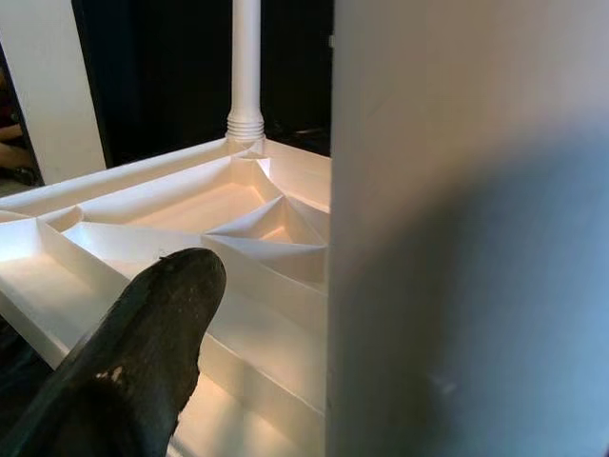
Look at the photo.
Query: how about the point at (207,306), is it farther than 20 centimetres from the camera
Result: No
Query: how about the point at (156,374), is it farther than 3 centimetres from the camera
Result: Yes
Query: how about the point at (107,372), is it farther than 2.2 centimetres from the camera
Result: Yes
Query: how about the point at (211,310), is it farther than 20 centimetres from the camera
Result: No
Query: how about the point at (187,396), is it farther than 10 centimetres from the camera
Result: No
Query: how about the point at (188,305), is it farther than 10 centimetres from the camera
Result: No
